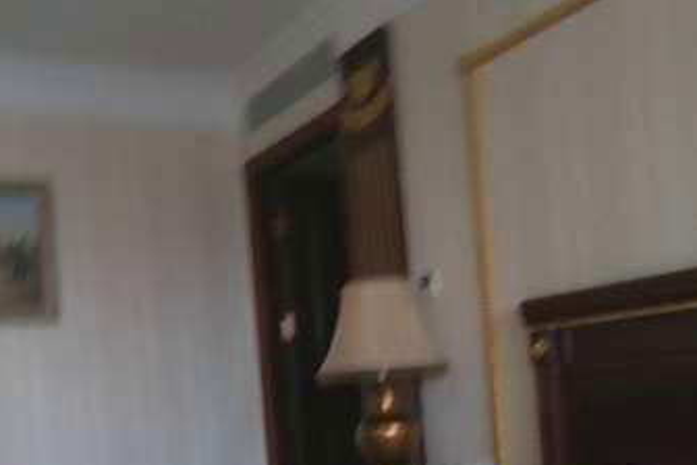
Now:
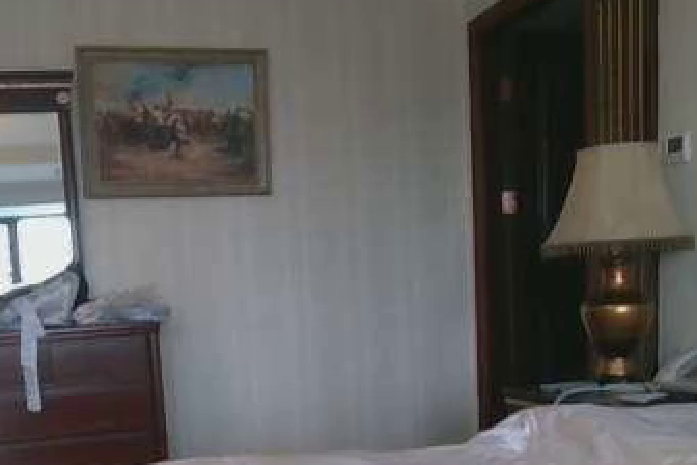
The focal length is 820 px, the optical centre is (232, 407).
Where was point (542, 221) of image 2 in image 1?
[318, 348]
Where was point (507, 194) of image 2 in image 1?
[285, 323]
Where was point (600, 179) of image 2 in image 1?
[364, 311]
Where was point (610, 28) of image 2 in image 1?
[363, 178]
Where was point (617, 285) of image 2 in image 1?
[387, 408]
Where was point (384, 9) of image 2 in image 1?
[163, 150]
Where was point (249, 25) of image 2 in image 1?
[32, 159]
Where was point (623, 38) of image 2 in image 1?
[374, 187]
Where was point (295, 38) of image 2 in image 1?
[78, 173]
